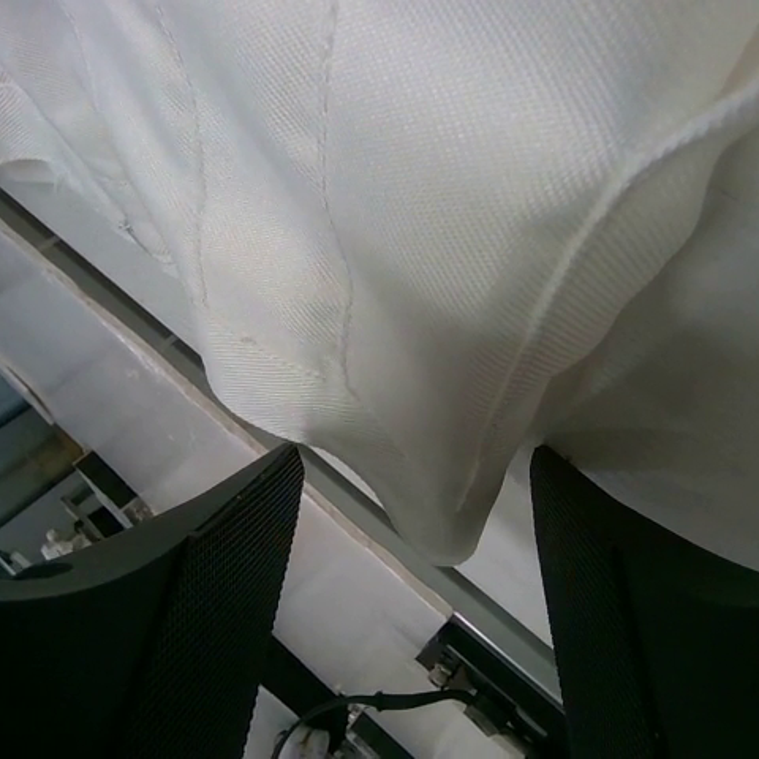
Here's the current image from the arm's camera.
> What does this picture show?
A folded edge of white stitched fabric hangs between two black gripper fingers, with a pale work surface and some equipment below.
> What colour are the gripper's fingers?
The gripper's fingers are black.
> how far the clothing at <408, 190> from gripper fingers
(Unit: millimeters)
About 73 millimetres from the clothing at <408, 190>.
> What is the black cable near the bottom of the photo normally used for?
Carrying power or signals
